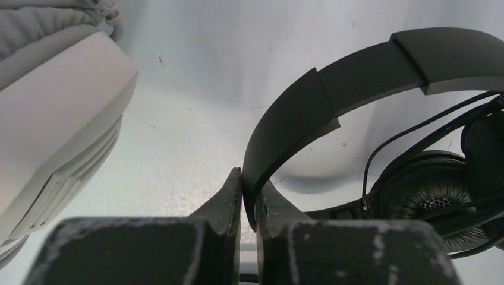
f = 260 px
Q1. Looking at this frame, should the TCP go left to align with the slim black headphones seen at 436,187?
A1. No

